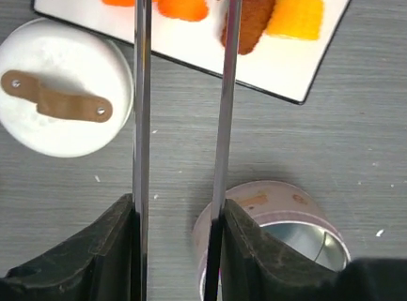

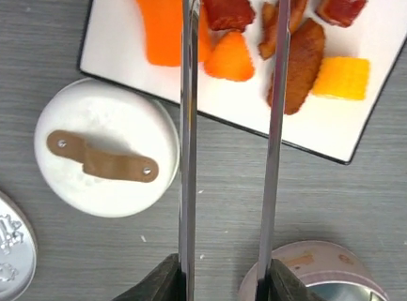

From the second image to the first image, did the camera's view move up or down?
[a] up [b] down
[b] down
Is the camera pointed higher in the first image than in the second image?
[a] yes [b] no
[b] no
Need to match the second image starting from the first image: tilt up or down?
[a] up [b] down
[a] up
